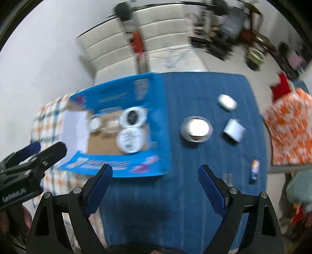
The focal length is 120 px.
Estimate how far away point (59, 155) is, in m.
0.121
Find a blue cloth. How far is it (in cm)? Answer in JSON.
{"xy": [195, 186], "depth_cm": 29.9}
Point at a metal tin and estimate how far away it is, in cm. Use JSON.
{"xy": [196, 128], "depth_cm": 29.0}
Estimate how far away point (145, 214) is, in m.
0.301
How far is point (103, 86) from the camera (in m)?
0.311
